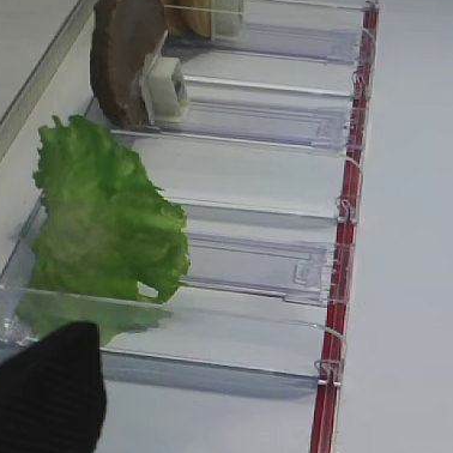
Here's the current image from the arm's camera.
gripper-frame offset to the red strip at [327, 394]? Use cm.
right by 1.0 cm, down by 11.5 cm, forward by 14.0 cm
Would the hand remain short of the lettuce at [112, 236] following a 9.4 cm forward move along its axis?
yes
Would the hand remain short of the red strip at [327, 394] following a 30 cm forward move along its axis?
no
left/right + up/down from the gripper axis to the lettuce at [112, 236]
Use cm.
left by 9.4 cm, down by 3.6 cm
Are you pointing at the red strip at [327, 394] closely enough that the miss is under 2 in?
no
